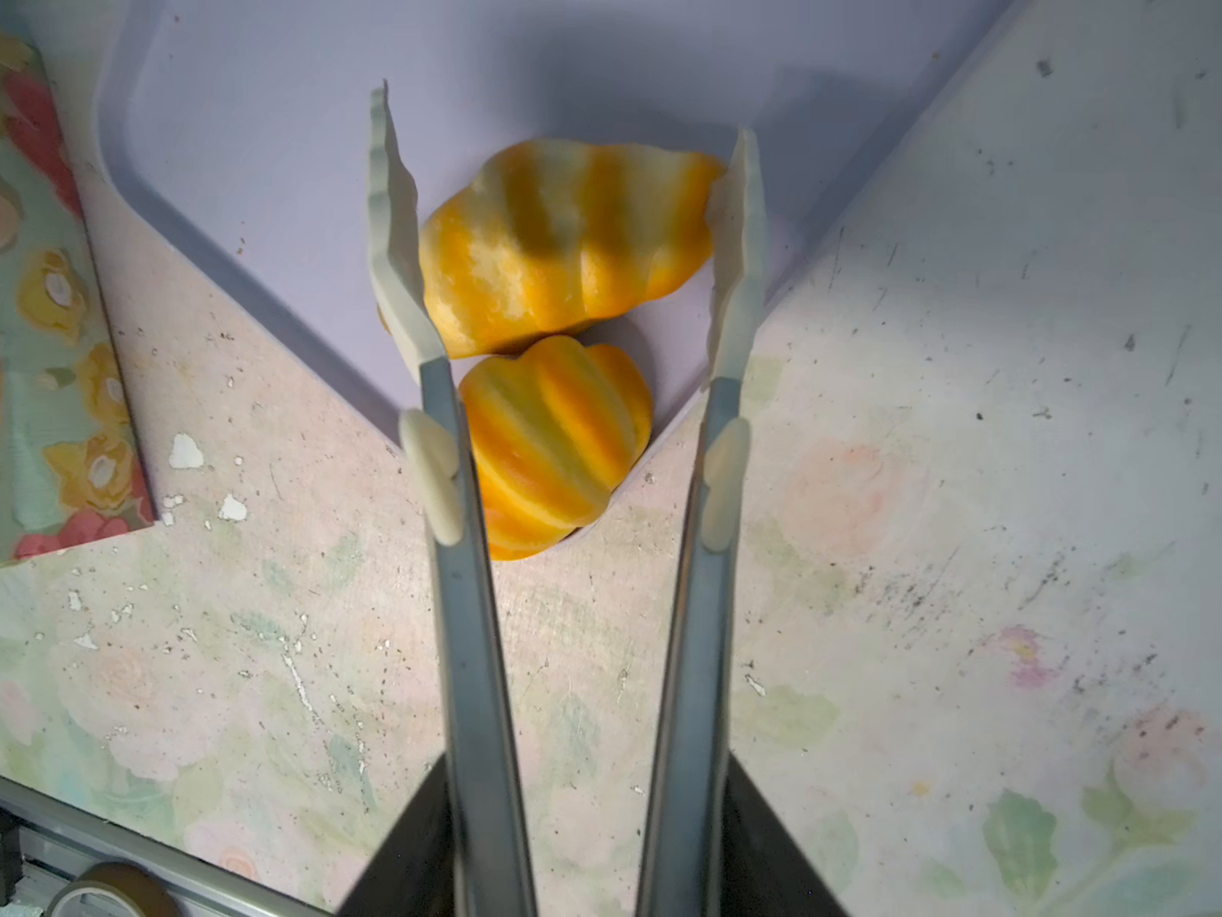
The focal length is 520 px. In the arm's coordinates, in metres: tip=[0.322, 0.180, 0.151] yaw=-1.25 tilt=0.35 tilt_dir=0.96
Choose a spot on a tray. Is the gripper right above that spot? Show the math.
Tray: at (237, 87)
Going straight down, the gripper lands at: (637, 540)
Offset right in the image: about -0.167 m
Offset up in the image: about 0.176 m
Image right, in the arm's axes = (cos(yaw), sin(yaw)) = (cos(-1.25), sin(-1.25)) = (0.315, -0.949)
Image up, in the arm's axes = (-sin(yaw), cos(yaw)) = (0.949, 0.315)
Move = offset right * image right + offset up * image up = -0.167 * (0.315, -0.949) + 0.176 * (0.949, 0.315) = (0.114, 0.214) m
New position = tip + move = (0.322, 0.180) + (0.114, 0.214) = (0.436, 0.394) m
Length of the move = sqrt(0.114^2 + 0.214^2) = 0.242 m
Lined up (within 0.02 m)? 0.242 >= 0.02, so no
